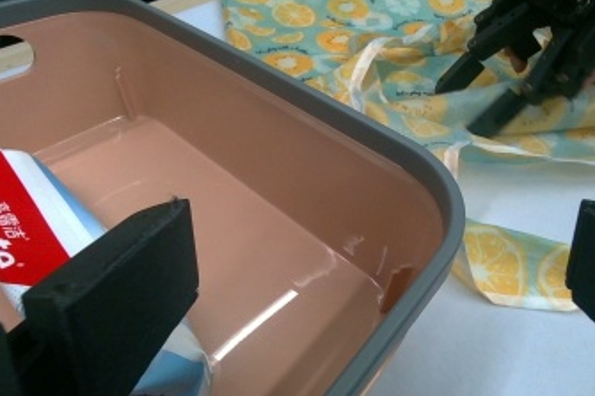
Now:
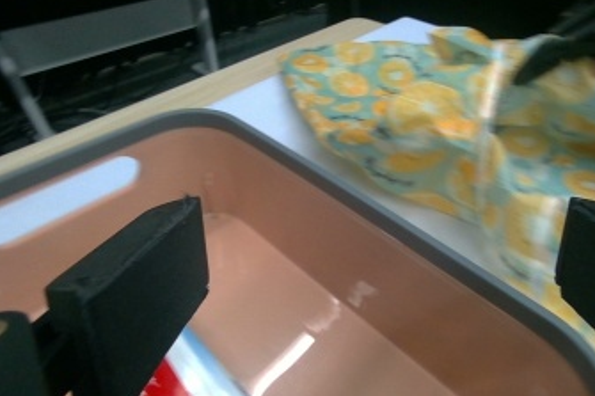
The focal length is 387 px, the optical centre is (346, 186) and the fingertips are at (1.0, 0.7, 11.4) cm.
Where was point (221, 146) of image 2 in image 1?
[129, 35]
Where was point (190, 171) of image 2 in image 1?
[96, 61]
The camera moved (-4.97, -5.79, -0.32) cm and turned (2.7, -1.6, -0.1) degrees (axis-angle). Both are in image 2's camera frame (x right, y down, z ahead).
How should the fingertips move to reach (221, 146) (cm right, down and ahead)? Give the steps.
Match in image 1: (129, 35)
Lens distortion: small
With the camera's turn undone = (129, 35) rotated by (-2.7, 1.6, 0.1) degrees = (147, 57)
Shift in y = 57 - 146 = -89 px
Pixels from centre = 57 - 186 = -129 px
Depth = (focal length * move down - pixels from centre * move ahead) / shift = (387 * (-5.79) - (-129) * (-0.32)) / (-89) = (-2240.73 - 41.28) / (-89) = -2282.01 / (-89) = 25.6 cm
Right of the camera = (x - centre x) * depth / focal length = (221 - 346) * 25.6 / 387 = -8.3 cm
Down from the camera = (y - centre y) * depth / focal length = (146 - 186) * 25.6 / 387 = -2.6 cm
Offset = (right, down, depth) - fingertips = (-8.3, -2.6, 25.6) - (1.0, 0.7, 11.4) = (-9.3, -3.3, 14.2) cm
Would the fingertips close on that exact spot? no
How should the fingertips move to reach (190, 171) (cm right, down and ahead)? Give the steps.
Match in image 1: (96, 61)
Lens distortion: small
With the camera's turn undone = (96, 61) rotated by (-2.7, 1.6, 0.1) degrees = (115, 82)
Shift in y = 82 - 171 = -89 px
Pixels from centre = 82 - 186 = -104 px
Depth = (focal length * move down - pixels from centre * move ahead) / shift = (387 * (-5.79) - (-104) * (-0.32)) / (-89) = (-2240.73 - 33.28) / (-89) = -2274.01 / (-89) = 25.6 cm
Right of the camera = (x - centre x) * depth / focal length = (190 - 346) * 25.6 / 387 = -10.3 cm
Down from the camera = (y - centre y) * depth / focal length = (171 - 186) * 25.6 / 387 = -1.0 cm
Offset = (right, down, depth) - fingertips = (-10.3, -1.0, 25.6) - (1.0, 0.7, 11.4) = (-11.3, -1.7, 14.2) cm
Would the fingertips close on that exact spot? no
